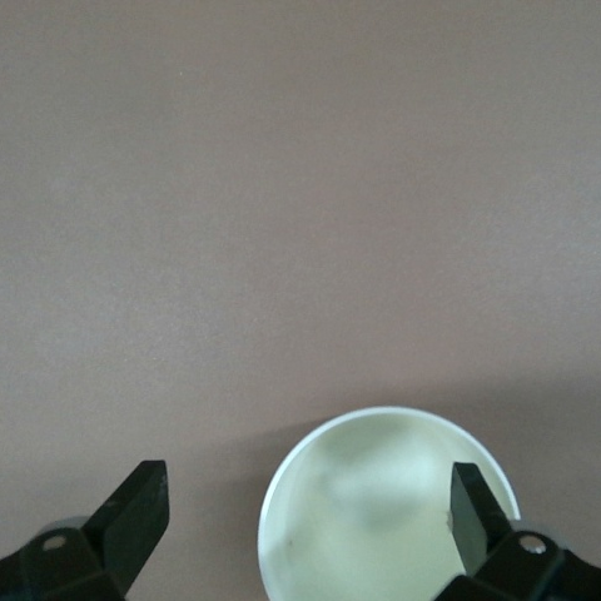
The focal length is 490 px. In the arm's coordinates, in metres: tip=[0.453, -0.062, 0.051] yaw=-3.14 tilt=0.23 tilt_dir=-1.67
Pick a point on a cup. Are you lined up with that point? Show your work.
Cup: pixel (353, 529)
Going straight down, the gripper lands at: (314, 463)
Gap right in the picture ≈ 0.017 m
Gap up in the picture ≈ -0.029 m
Picture right, in the arm's axes = (cos(yaw), sin(yaw)) = (cos(-3.14), sin(-3.14)) = (-1.000, -0.002)
Picture up, in the arm's axes = (-sin(yaw), cos(yaw)) = (0.002, -1.000)
Move = gap right × picture right + gap up × picture up = 0.017 × (-1.000, -0.002) + (-0.029) × (0.002, -1.000) = (-0.017, 0.029) m
Target = tip + move = (0.453, -0.062) + (-0.017, 0.029) = (0.436, -0.033) m
Length of the move = √((-0.017)² + 0.029²) = 0.034 m
Lined up (within 0.02 m)? 0.034 ≥ 0.02, so no
